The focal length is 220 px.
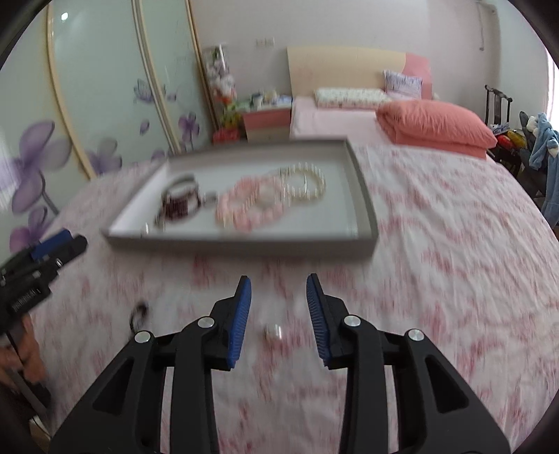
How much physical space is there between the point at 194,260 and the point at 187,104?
6.219 feet

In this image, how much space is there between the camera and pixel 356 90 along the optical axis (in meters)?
1.559

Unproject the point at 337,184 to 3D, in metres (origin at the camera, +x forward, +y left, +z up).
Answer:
(0.265, -0.074, 0.054)

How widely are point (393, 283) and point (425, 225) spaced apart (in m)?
0.089

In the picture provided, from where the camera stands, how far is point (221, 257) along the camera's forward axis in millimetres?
198

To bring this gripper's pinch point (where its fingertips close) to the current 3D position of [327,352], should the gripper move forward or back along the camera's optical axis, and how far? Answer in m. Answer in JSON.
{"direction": "back", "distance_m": 0.062}

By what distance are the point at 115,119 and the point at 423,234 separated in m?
1.433

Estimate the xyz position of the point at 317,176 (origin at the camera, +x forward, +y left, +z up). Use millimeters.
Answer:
(273, -49, 65)

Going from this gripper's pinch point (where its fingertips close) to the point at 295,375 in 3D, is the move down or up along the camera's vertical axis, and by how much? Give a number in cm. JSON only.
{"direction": "down", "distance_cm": 6.5}

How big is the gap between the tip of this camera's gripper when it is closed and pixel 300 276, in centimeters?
5.5

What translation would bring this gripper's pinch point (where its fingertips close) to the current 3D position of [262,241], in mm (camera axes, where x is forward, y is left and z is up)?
(43, 14, 25)

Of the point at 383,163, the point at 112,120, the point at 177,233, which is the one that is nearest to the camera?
the point at 177,233

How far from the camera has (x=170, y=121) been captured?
1.350 m

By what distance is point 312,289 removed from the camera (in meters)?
0.105

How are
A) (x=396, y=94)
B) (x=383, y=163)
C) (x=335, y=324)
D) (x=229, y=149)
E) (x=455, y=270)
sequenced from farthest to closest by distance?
(x=396, y=94) > (x=229, y=149) > (x=383, y=163) > (x=455, y=270) > (x=335, y=324)

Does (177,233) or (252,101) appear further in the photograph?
(252,101)

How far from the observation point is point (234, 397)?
11.2 cm

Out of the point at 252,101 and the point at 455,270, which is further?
the point at 252,101

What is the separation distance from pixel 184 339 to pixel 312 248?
125mm

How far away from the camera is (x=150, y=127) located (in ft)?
3.865

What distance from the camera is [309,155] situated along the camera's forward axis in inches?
12.51

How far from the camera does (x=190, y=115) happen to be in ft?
5.356

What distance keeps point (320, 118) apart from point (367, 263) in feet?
4.659

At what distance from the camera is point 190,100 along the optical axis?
1.607m

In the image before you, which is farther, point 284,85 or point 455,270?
point 284,85

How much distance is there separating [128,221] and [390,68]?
2318mm

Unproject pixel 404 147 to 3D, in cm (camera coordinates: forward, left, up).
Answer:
(33.5, -23.4, 14.8)
